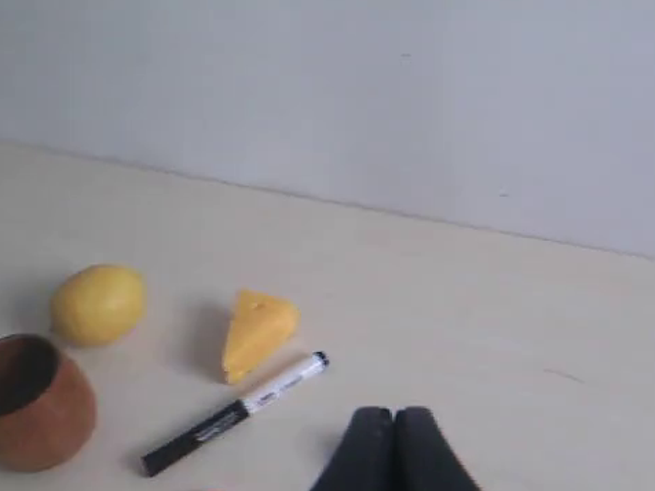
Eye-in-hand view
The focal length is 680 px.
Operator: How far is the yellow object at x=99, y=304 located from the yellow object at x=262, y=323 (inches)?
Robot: About 4.9 in apart.
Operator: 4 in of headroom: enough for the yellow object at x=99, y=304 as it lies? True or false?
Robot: True.
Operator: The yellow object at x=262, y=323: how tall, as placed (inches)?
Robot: Its top is 1.2 in up.
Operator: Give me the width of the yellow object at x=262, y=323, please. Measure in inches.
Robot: Something like 1.6 in.
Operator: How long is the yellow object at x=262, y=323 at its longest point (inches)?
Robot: That's around 2.3 in.
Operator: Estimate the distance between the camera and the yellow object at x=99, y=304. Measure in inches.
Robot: Looks like 20.5 in.
